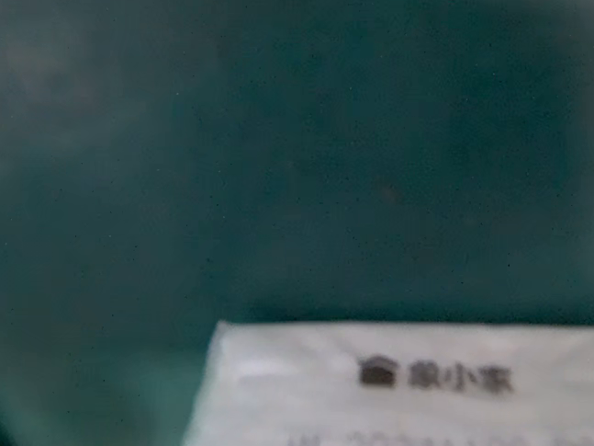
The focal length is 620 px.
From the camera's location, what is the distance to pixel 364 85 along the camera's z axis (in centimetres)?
5.9

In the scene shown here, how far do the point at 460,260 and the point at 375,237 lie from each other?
10mm

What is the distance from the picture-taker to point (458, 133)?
0.061 metres

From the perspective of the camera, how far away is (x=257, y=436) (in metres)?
0.072

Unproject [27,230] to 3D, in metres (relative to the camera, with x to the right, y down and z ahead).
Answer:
(-0.031, 0.000, 0.079)

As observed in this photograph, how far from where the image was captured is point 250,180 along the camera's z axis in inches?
2.70

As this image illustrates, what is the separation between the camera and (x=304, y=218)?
0.231ft

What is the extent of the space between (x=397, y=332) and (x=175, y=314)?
2.8 cm

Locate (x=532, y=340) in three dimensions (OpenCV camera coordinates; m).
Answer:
(0.029, 0.014, 0.073)

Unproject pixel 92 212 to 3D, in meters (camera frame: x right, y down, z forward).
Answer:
(-0.023, -0.001, 0.075)

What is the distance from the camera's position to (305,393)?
0.243 feet

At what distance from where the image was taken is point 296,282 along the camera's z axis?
0.077 meters

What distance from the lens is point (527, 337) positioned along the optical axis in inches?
2.90

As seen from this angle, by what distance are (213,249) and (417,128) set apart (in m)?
0.029

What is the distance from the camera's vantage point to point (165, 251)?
7.7cm

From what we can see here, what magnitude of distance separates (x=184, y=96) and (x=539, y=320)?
0.160ft

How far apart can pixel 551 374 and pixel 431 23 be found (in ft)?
0.136
